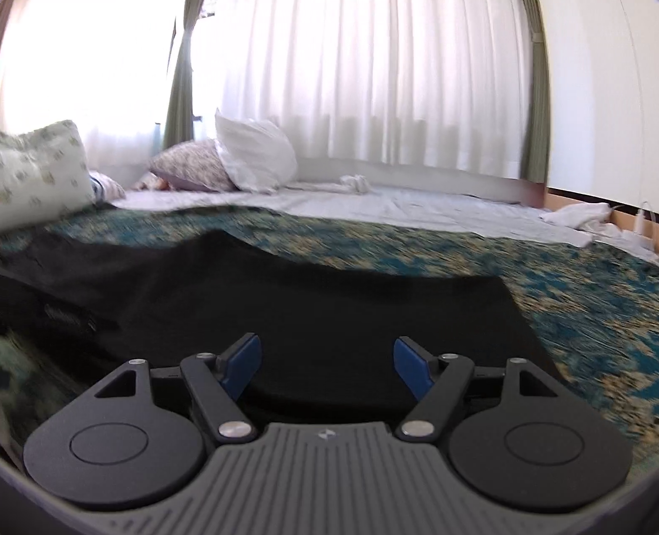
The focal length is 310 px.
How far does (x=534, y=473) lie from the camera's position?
3.8 centimetres

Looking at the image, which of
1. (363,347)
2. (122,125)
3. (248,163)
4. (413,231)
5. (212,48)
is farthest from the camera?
(212,48)

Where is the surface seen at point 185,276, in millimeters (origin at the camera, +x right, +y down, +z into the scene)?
(-138, 9, 280)

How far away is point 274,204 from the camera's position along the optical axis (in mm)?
886

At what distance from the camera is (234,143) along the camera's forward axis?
3.675ft

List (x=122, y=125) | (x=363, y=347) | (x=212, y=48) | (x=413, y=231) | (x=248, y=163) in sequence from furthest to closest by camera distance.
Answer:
1. (x=212, y=48)
2. (x=122, y=125)
3. (x=248, y=163)
4. (x=413, y=231)
5. (x=363, y=347)

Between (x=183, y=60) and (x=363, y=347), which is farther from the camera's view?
(x=183, y=60)

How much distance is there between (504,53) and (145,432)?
2122mm

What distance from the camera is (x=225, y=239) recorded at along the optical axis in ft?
1.149

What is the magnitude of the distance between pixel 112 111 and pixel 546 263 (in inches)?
78.73

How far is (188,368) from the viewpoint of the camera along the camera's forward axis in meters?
0.079

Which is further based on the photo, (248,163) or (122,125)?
(122,125)

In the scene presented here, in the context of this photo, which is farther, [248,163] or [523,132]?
[523,132]

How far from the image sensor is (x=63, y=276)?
248 millimetres

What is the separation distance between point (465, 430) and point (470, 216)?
0.982 metres

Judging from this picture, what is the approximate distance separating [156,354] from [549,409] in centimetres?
18.8

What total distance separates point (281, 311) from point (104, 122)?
1.755 m

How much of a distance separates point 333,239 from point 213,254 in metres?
0.239

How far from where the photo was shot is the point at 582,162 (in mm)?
1011

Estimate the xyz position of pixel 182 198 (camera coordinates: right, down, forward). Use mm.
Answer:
(-523, -246, 1009)

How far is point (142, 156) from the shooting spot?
1.585 m

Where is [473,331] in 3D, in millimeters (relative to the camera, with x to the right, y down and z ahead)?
(112, 50, 223)

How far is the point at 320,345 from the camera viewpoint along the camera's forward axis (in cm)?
20.7
